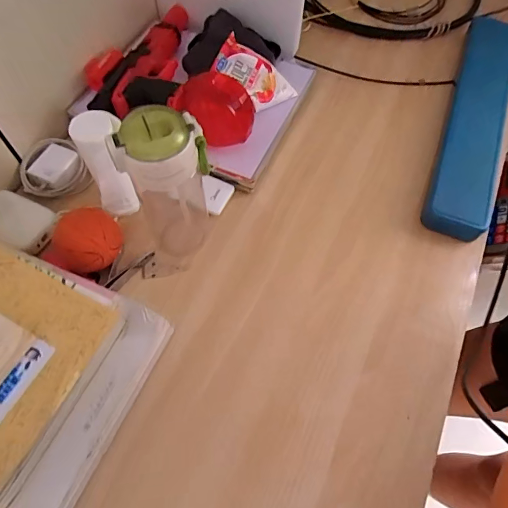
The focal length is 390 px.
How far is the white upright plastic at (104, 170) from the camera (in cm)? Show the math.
Edge pixels: (86, 111), (134, 213)
Actual size: about 13.5 cm
Size in the image = sqrt((134 - 86)^2 + (213 - 111)^2) = 113 px
Distance = focal length * actual size / size in the image = 390 * 13.5 / 113 = 46.6 cm
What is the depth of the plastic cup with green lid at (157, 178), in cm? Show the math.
Edge pixels: (132, 110), (201, 245)
Actual size: about 16.5 cm
Size in the image = sqrt((201 - 132)^2 + (245 - 110)^2) = 152 px
Distance = focal length * actual size / size in the image = 390 * 16.5 / 152 = 42.3 cm
